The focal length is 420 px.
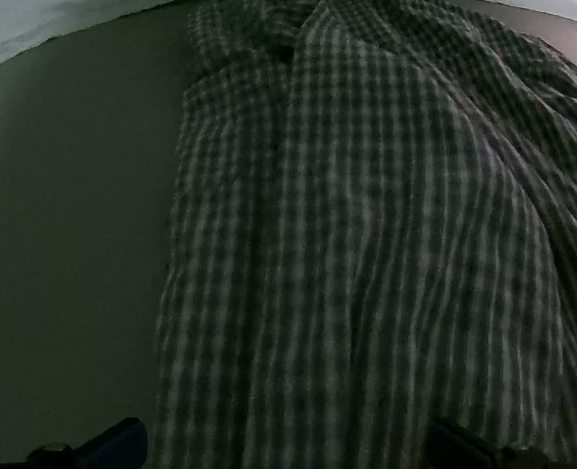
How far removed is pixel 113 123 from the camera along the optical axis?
29.1 centimetres

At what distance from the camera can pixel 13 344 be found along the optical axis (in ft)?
0.641

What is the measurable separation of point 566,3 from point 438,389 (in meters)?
0.520

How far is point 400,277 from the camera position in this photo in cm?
16.9

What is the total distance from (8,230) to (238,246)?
0.560 feet

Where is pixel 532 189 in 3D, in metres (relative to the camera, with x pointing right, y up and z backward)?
(0.131, 0.029, -0.204)

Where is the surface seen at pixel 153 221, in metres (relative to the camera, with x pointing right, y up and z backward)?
(-0.076, 0.008, -0.232)

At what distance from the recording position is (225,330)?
0.178 m

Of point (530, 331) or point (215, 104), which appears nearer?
point (530, 331)

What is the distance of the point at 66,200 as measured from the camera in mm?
250

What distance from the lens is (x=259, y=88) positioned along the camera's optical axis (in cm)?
25.3

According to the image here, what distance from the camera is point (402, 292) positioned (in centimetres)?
16.5

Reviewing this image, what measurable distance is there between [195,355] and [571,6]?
1.857ft

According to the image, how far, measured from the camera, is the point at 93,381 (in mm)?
182

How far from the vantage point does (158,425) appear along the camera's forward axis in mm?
161

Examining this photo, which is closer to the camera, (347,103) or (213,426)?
(213,426)

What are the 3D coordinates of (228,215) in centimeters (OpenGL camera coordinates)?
(-2.9, 0.9, -20.8)

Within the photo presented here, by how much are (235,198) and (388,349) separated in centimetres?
10.6

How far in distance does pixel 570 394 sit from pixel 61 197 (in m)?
0.307

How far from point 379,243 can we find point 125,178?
0.537ft

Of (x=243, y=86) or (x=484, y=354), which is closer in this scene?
(x=484, y=354)
